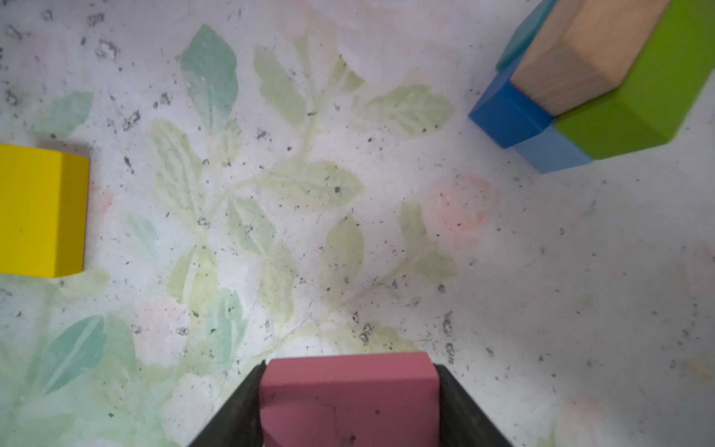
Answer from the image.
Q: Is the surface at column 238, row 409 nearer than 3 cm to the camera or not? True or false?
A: false
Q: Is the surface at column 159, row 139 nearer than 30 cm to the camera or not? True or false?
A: true
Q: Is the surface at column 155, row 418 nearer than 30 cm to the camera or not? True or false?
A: true
